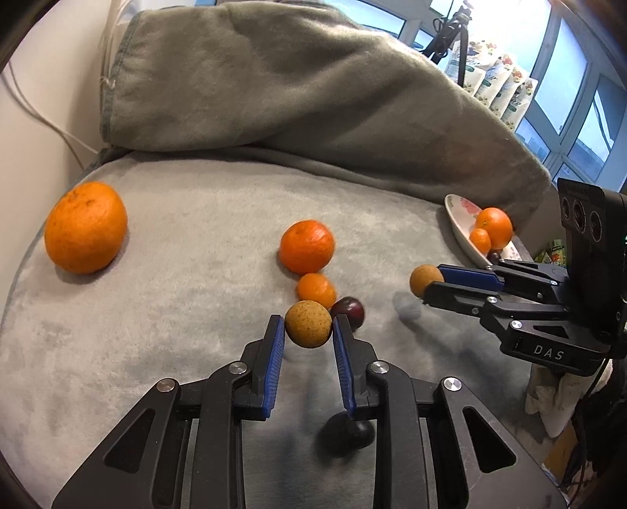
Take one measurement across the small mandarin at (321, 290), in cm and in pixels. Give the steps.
Actual size ≈ 2.8 cm
Edge pixels: (297, 282), (336, 295)
Size in the image = √((336 - 297)² + (295 - 282)²) = 41 px
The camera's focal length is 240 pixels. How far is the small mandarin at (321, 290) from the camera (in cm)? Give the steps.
Distance from the camera = focal length · actual size / size in the image = 240 · 2.8 / 41 = 16.4 cm
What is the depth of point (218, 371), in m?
0.08
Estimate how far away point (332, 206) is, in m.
0.25
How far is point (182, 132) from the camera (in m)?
0.21
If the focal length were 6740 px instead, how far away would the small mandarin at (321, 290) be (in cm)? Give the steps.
Distance from the camera = focal length · actual size / size in the image = 6740 · 2.8 / 41 = 460.3 cm
